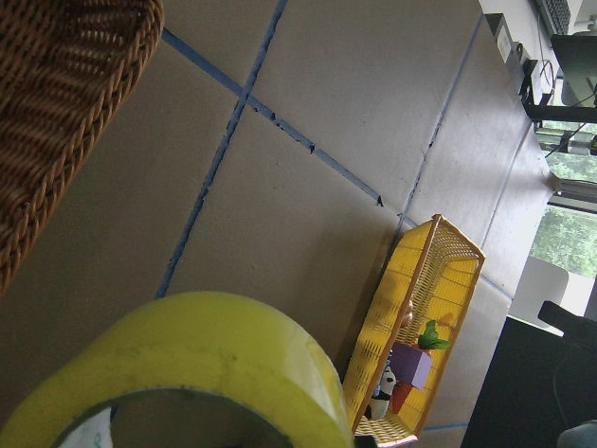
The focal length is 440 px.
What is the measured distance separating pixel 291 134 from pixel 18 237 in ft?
1.00

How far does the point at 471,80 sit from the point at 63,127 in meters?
0.68

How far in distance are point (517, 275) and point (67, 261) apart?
3.737ft

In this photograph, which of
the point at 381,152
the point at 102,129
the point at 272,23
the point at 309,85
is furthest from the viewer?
the point at 381,152

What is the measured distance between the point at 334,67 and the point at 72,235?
34.7 cm

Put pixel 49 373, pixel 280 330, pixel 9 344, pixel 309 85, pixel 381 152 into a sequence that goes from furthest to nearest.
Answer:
pixel 381 152 > pixel 309 85 > pixel 49 373 > pixel 9 344 > pixel 280 330

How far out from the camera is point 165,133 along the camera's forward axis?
40.1cm

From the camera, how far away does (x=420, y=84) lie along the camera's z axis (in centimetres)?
66.4

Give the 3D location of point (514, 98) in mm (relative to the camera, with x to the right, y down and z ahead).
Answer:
(447, -260, 913)

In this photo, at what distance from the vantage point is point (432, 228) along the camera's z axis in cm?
67.8

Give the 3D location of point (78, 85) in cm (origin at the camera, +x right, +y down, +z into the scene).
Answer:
(-15.3, -9.6, 30.7)

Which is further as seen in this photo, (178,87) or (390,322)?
(390,322)

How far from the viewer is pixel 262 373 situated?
0.371ft

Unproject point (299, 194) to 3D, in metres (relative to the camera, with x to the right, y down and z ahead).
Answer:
(0.002, -0.036, 0.539)

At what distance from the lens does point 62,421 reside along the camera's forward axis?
11.1cm

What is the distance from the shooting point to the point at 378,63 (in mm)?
586

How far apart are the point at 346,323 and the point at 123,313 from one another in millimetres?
358

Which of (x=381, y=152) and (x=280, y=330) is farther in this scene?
(x=381, y=152)

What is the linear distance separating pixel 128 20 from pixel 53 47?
59 millimetres

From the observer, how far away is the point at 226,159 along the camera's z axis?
17.82 inches

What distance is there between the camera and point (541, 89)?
100.4 cm

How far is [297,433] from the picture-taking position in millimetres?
113

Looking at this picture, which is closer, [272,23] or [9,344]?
[9,344]
